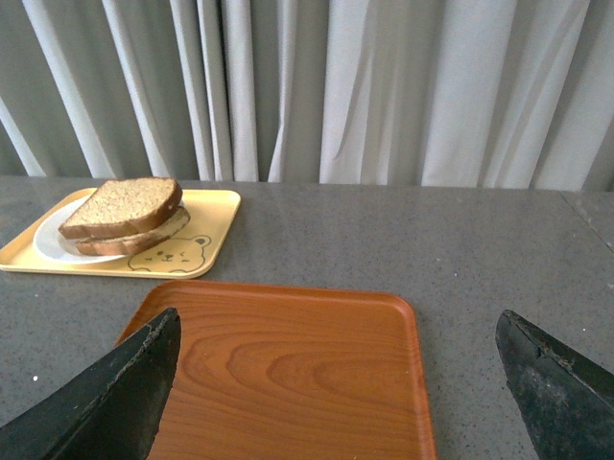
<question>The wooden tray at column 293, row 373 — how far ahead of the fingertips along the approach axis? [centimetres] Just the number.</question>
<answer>17.3</answer>
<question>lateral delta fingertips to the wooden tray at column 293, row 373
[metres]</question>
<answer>0.022 to the left</answer>
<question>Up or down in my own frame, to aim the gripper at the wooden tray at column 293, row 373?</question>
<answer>down</answer>
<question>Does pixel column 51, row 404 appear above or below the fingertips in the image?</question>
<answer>below</answer>
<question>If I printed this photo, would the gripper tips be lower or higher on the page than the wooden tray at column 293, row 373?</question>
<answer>higher</answer>
